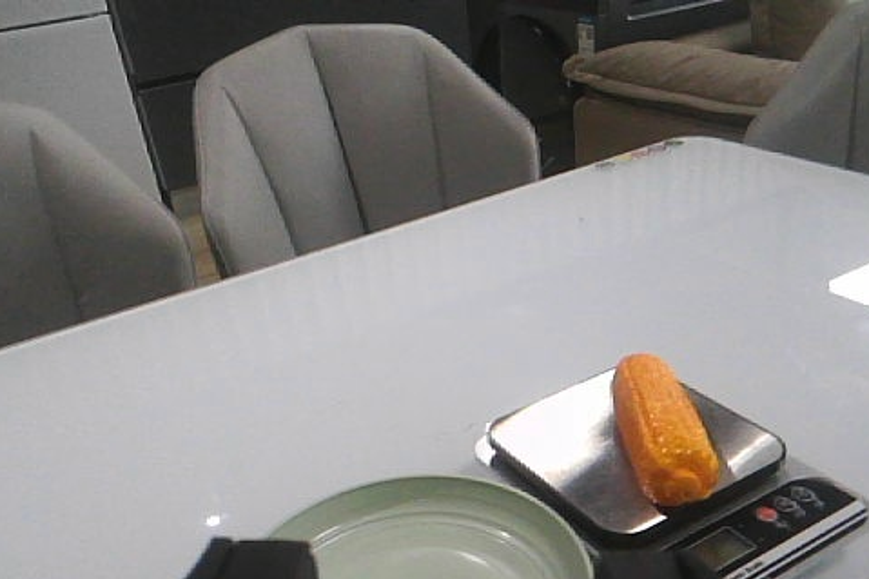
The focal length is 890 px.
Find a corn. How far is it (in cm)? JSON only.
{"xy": [664, 440], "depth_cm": 47.9}
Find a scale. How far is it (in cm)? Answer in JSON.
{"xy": [761, 525], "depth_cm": 49.0}
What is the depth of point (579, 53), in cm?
210.0
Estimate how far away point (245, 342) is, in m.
0.797
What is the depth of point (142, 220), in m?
1.058
